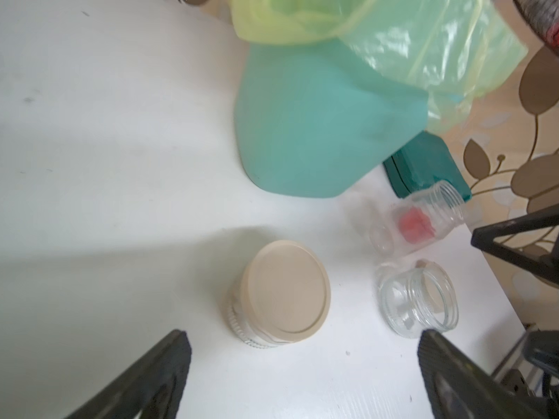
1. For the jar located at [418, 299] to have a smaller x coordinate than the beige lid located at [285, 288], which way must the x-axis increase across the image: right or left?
Left.
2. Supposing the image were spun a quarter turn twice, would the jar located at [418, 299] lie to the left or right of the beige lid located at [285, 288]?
Left.
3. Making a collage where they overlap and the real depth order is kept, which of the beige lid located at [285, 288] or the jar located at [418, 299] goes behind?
The jar.
